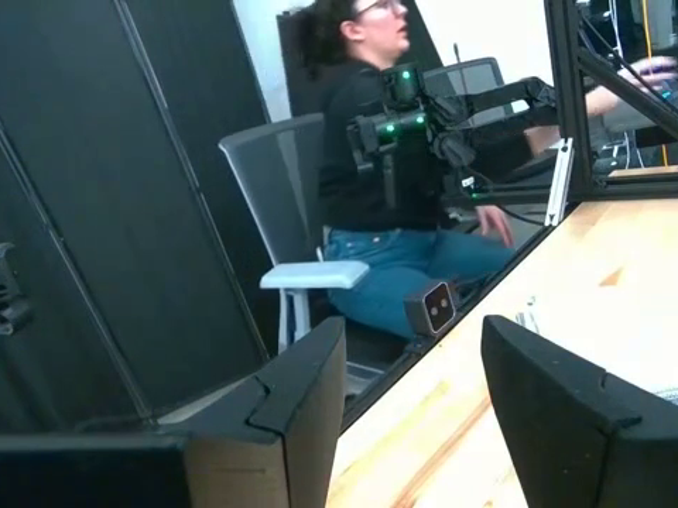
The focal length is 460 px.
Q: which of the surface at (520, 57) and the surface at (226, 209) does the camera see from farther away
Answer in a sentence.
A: Out of the surface at (520, 57) and the surface at (226, 209), the one further from the camera is the surface at (520, 57).
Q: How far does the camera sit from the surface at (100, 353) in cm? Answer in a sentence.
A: In camera coordinates, the surface at (100, 353) has a depth of 192 cm.
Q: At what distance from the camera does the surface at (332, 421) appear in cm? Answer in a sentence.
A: The camera is separated from the surface at (332, 421) by 9 cm.
